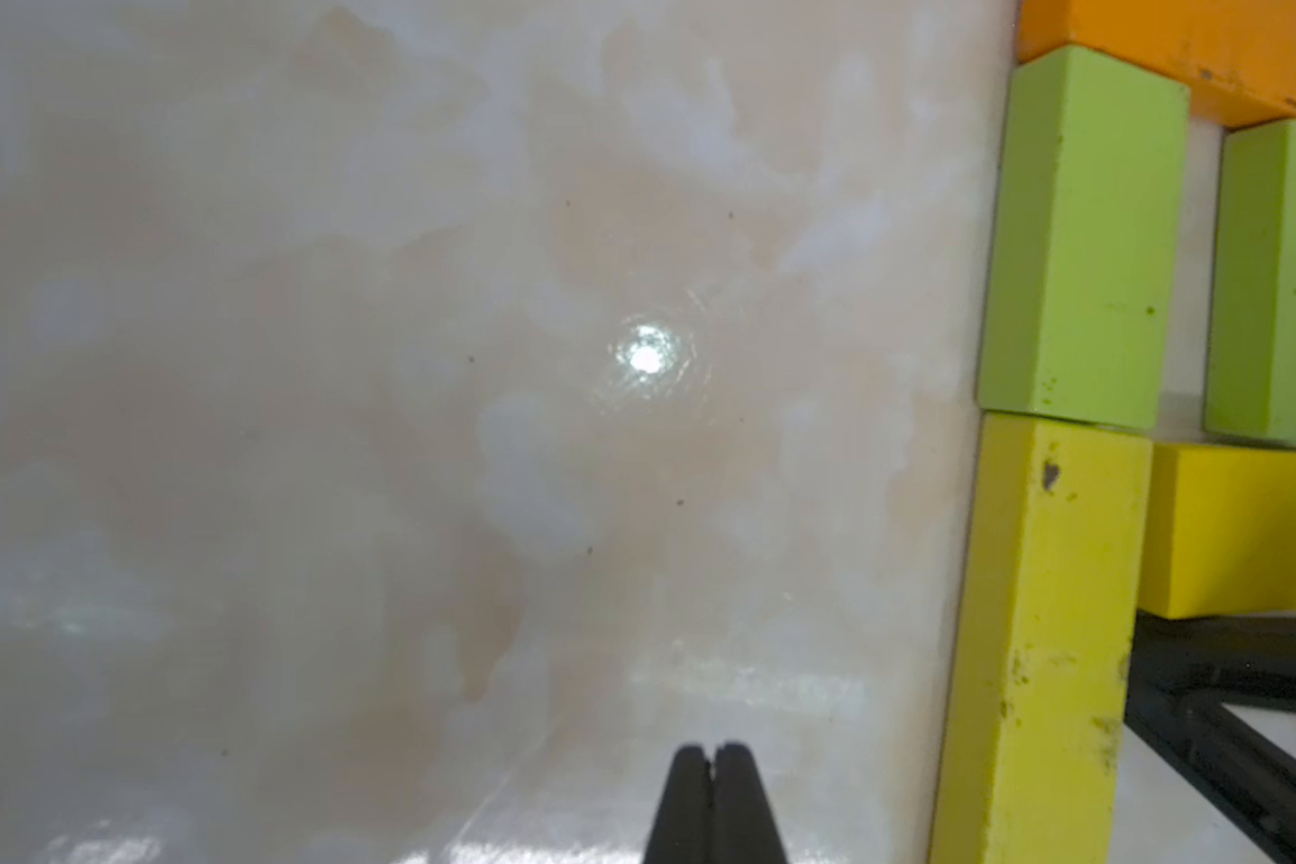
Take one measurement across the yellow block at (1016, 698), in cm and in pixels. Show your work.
Actual span ≈ 3.1 cm
Edge pixels: (951, 691), (1122, 711)
Span in the image = sqrt((1122 - 951)^2 + (711 - 691)^2) = 172 px
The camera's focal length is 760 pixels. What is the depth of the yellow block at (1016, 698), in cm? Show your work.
Depth = focal length * actual span / span in the image = 760 * 3.1 / 172 = 13.7 cm
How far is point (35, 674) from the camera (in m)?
0.093
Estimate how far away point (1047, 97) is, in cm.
13.3
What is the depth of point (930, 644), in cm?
14.0
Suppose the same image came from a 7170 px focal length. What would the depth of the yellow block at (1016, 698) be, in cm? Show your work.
Depth = focal length * actual span / span in the image = 7170 * 3.1 / 172 = 129.2 cm
